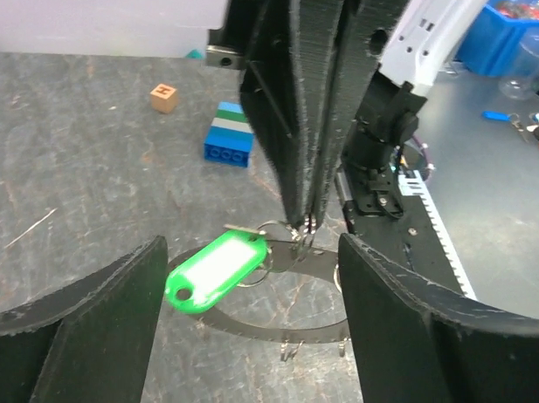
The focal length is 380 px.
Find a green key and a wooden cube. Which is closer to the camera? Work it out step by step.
Green key: at (212, 272), depth ≈ 15.5 cm
Wooden cube: at (163, 96), depth ≈ 57.8 cm
Compare the depths: 15.5 < 57.8
Closer: green key
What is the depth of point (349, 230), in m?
0.499
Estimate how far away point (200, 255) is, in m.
0.160
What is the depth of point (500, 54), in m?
0.708
